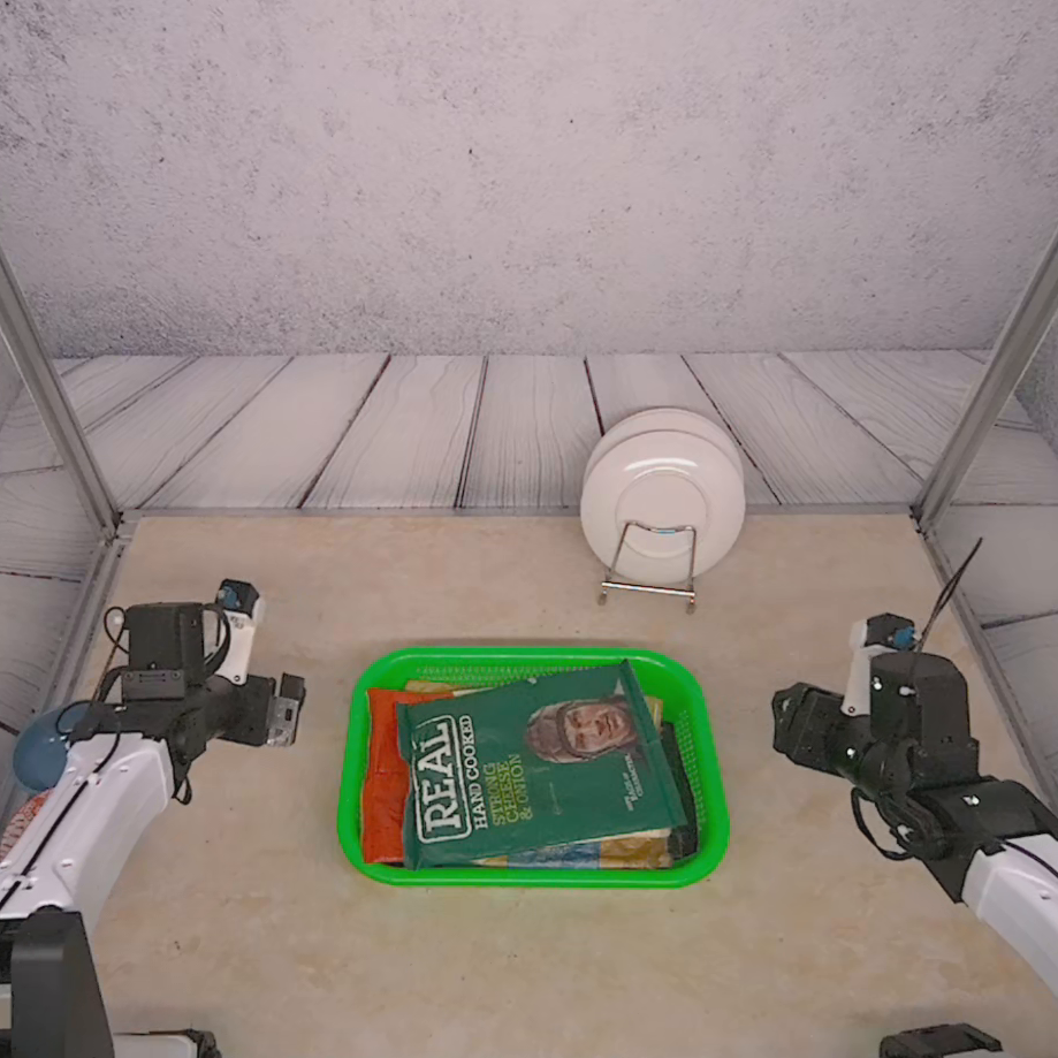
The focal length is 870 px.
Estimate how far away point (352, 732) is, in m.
0.900
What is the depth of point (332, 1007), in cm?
82.1
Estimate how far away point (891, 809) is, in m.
0.617
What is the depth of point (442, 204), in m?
0.935
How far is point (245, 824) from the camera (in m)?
0.935
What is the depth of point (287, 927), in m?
0.871
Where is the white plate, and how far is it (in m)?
(664, 491), 1.047 m
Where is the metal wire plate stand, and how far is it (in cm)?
(689, 593), 110.8 cm
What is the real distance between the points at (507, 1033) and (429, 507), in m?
0.702
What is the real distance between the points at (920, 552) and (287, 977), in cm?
97.2
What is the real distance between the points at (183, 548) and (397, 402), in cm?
37.5
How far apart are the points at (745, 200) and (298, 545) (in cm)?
70.6
